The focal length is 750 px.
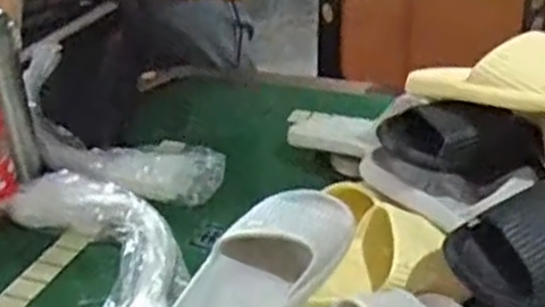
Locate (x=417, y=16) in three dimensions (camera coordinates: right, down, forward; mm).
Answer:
(408, -383, 2136)

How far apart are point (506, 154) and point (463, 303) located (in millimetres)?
176

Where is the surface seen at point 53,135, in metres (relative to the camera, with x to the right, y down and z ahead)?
(-0.288, -0.022, 1.002)

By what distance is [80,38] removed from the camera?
1164 mm

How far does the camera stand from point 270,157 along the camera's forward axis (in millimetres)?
1034

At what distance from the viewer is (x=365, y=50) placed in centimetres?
222.9

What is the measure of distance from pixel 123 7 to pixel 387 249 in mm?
705

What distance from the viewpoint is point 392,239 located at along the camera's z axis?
0.73 metres

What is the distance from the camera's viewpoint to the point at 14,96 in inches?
37.24

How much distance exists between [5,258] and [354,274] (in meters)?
0.42

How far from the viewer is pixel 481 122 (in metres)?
0.79

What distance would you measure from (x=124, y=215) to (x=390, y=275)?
30.9 centimetres

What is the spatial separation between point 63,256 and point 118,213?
0.08m

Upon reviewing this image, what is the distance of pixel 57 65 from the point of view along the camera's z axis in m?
1.11

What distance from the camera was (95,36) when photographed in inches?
47.18

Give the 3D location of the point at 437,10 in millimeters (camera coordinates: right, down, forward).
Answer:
(461, -394, 2112)

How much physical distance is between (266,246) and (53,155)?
1.261ft

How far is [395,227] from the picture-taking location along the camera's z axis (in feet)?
2.40
